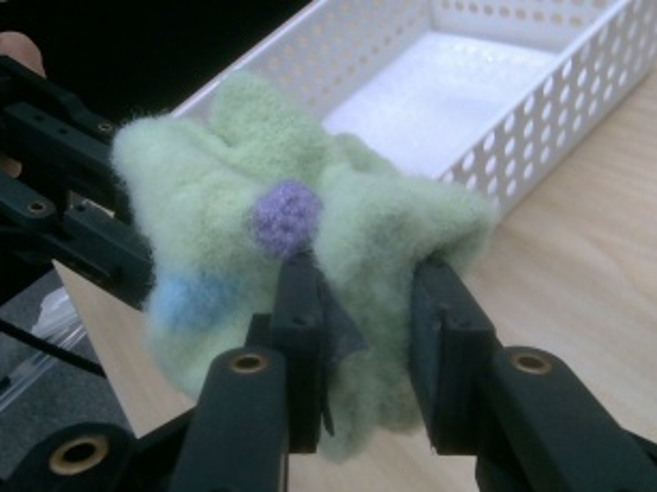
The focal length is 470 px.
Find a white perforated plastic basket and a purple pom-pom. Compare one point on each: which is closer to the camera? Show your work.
White perforated plastic basket: at (471, 86), depth ≈ 35.6 cm
Purple pom-pom: at (285, 208), depth ≈ 8.5 cm
Depths: 8.5 < 35.6
Answer: purple pom-pom
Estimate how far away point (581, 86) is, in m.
0.246
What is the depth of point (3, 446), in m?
1.223
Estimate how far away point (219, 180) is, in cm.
9.1
